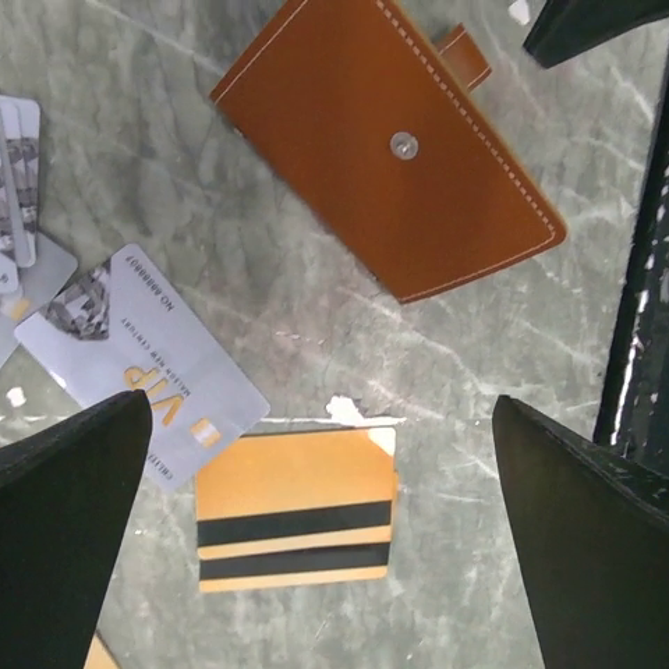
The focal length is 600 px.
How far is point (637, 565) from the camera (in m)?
0.078
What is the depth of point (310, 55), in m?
0.173
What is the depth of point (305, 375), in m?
0.249
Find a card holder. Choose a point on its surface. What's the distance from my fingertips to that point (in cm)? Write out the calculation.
Where the fingertips would meet: at (319, 408), depth ≈ 14.9 cm
Card holder: at (339, 94), depth ≈ 18.0 cm
Ahead = object depth - fingertip depth = 18.0 - 14.9 = 3.1 cm
Right of the fingertips ≈ 0.5 cm
Down from the fingertips ≈ -9.0 cm
Total distance = √(ahead² + right² + down²) = √(3.1² + 0.5² + (-9.0)²) = 9.5 cm
